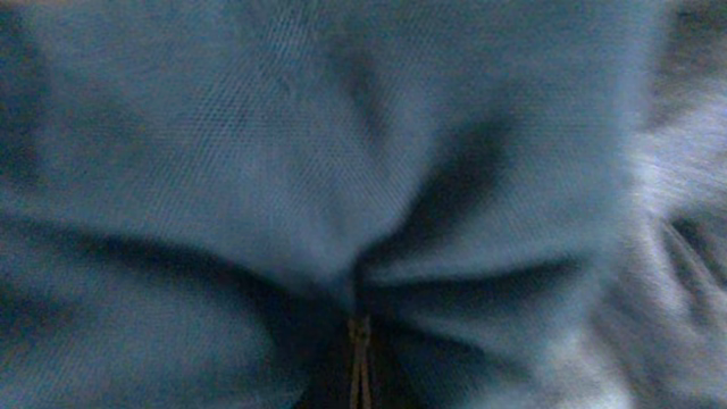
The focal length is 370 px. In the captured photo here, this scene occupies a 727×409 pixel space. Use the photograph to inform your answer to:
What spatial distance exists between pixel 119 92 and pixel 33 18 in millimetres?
20

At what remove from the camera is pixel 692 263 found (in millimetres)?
112

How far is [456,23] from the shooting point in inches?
2.73

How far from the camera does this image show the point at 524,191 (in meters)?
0.081

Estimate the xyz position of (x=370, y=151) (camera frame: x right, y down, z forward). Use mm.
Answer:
(1, -11, 77)

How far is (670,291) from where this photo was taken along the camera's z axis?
11.1 cm

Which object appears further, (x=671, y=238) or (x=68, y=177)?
(x=671, y=238)

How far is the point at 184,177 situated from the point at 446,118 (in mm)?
55

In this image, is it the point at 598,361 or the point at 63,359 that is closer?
the point at 63,359

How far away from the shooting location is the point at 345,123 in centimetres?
7.5

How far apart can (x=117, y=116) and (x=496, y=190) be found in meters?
0.079

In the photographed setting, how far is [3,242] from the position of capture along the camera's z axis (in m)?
0.072

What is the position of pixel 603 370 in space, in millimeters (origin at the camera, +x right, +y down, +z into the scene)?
(83, 58, 127)

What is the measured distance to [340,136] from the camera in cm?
7.6

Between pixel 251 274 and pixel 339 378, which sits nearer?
pixel 339 378

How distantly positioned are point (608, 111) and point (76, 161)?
111mm

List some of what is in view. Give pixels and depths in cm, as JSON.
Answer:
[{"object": "teal fabric", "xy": [284, 148], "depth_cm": 7.6}]

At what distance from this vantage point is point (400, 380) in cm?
6.3
